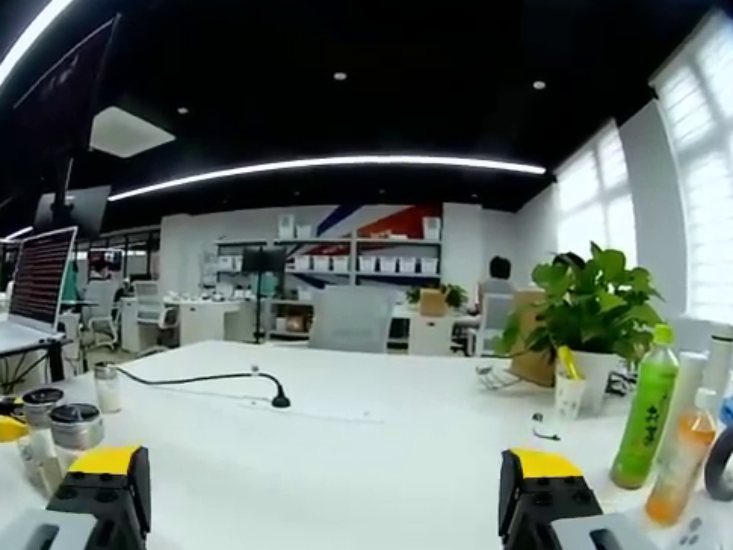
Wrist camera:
- Who is nearer to the camera, the point at <156, 169> or the point at <431, 420>?
- The point at <431, 420>.
- quick q: the point at <231, 419> under 60 centimeters from the cam? Answer yes or no.
- Yes.
- Q: distance between the point at <141, 393> and the point at <231, 419> in centimeters?
- Roughly 23.7 centimeters.
